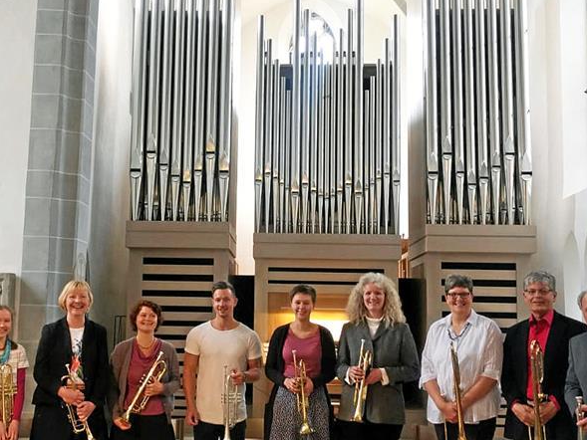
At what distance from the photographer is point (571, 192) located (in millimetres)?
8558

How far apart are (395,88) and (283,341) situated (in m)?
6.90

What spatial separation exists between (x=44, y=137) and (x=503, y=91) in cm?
545

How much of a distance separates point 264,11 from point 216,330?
43.0ft

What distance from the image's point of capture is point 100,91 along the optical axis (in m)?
8.25

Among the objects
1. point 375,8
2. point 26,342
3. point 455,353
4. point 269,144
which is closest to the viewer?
point 455,353

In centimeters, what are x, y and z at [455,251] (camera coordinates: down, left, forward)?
(36, -182, 871)

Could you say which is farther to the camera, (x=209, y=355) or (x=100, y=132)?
(x=100, y=132)

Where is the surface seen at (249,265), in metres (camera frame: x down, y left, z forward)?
(0.89, 0.87, 14.74)

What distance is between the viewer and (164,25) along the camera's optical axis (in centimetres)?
916

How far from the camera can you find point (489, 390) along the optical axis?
12.4 feet

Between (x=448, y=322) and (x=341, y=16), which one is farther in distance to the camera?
(x=341, y=16)

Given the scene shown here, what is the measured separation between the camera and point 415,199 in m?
9.83

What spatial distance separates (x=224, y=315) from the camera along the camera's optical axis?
13.6 feet

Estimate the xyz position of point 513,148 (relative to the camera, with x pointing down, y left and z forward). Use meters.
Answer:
(-0.79, -2.47, 8.84)

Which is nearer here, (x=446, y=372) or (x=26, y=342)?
(x=446, y=372)

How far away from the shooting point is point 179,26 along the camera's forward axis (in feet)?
30.1

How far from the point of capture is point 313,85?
1052 cm

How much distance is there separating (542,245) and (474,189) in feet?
3.76

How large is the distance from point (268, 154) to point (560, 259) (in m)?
3.75

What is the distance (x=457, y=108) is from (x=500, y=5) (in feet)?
4.71

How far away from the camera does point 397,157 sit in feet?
32.7

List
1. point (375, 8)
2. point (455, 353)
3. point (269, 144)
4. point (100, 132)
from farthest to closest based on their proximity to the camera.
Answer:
1. point (375, 8)
2. point (269, 144)
3. point (100, 132)
4. point (455, 353)
